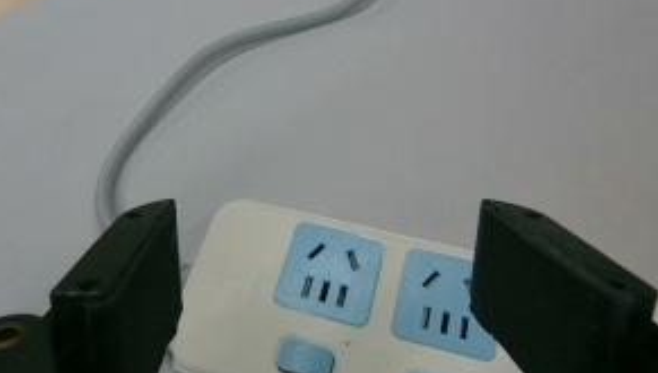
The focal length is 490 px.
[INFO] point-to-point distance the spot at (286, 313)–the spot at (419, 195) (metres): 0.093
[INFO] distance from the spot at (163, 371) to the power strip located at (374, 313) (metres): 0.087
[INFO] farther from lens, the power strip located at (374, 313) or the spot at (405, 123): spot at (405, 123)
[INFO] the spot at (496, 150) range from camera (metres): 0.247
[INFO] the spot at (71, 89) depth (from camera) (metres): 0.266
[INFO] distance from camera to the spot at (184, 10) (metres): 0.301
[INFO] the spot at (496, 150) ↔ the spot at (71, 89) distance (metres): 0.230
